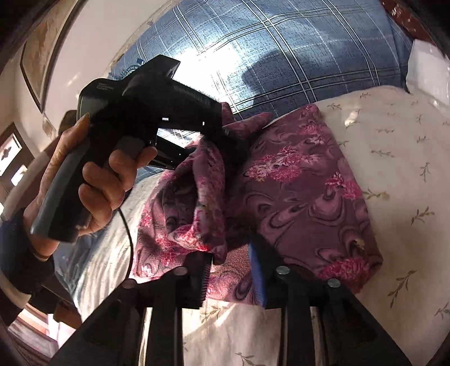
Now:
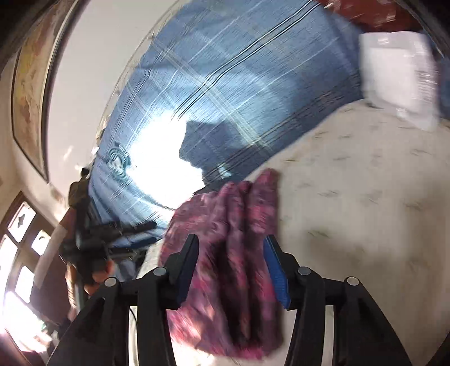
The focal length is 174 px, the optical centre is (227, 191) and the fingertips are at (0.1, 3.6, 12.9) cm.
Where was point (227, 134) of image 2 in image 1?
[276, 67]
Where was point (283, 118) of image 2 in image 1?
[334, 71]
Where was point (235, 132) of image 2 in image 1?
[285, 67]
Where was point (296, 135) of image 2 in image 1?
[341, 92]
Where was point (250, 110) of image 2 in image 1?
[305, 55]
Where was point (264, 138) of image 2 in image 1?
[312, 82]
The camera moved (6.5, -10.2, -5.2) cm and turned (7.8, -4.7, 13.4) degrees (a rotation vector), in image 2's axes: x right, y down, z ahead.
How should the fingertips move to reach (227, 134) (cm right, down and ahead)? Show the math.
Same point in image 1: (276, 67)
Lens distortion: too large to triangulate
Depth ~ 34.6 cm
Right of the camera ~ 0.0 cm
Down from the camera ~ -11.9 cm
Offset = (right, down, depth) - fingertips = (0.0, -11.9, 34.6) - (0.1, 3.6, 12.9) = (-0.1, -15.5, 21.7) cm
Between the fingers? no
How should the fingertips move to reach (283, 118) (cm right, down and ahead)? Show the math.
Same point in image 1: (334, 71)
Lens distortion: too large to triangulate
Depth ~ 30.0 cm
Right of the camera ~ 10.7 cm
Down from the camera ~ -14.1 cm
Offset = (right, down, depth) - fingertips = (10.7, -14.1, 30.0) - (0.1, 3.6, 12.9) = (10.6, -17.7, 17.1) cm
Between the fingers? no
